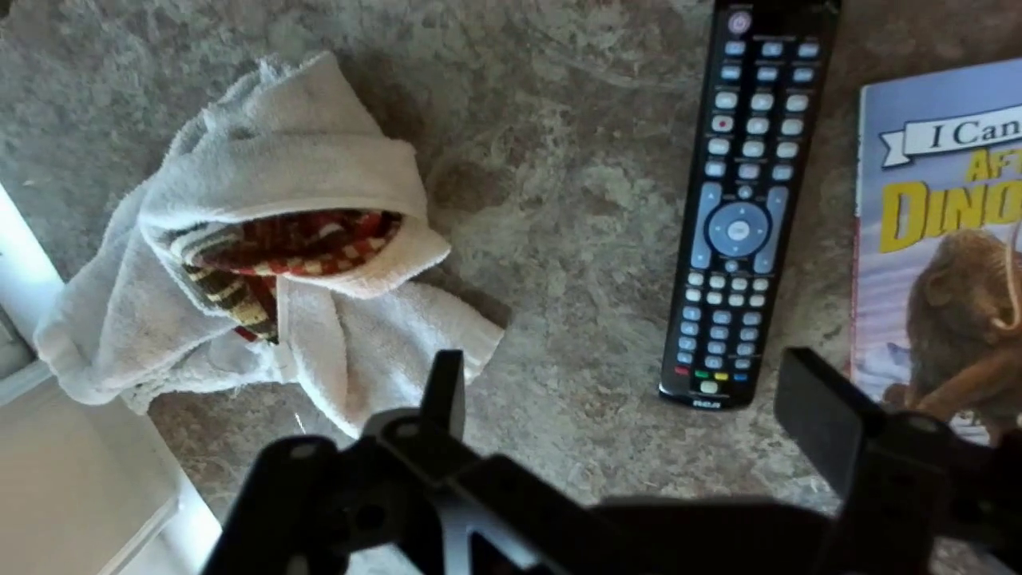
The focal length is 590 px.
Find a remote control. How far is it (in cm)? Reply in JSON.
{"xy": [771, 41], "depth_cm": 23.0}
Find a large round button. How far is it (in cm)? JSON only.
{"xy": [739, 224], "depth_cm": 26.0}
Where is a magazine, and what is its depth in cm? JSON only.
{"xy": [938, 118], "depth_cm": 25.0}
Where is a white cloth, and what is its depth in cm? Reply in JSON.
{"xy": [282, 150], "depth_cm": 24.1}
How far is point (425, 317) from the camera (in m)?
0.317
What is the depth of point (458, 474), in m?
0.094
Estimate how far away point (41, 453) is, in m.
0.420
